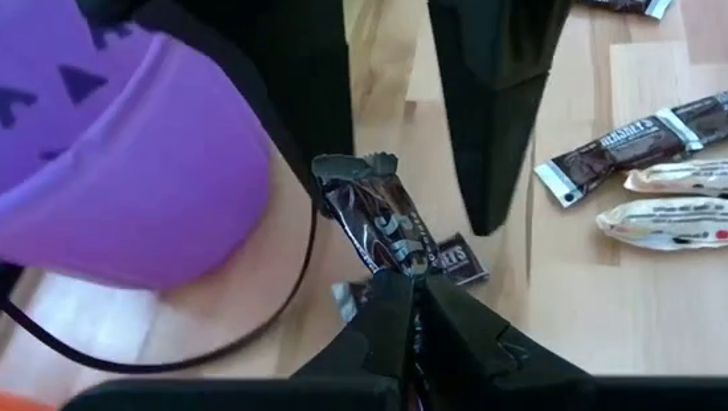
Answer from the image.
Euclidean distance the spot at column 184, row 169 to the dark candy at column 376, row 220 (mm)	126
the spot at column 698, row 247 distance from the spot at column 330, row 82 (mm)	193
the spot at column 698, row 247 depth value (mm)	200
